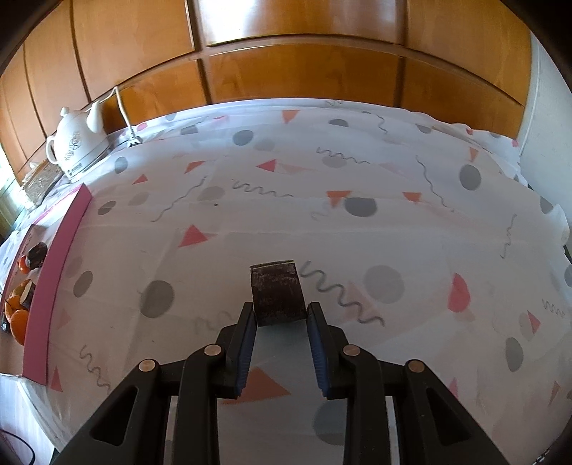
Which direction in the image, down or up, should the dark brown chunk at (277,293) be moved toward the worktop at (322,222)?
up
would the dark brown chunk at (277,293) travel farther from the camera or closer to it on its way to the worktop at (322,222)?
farther
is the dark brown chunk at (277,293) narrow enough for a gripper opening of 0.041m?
yep
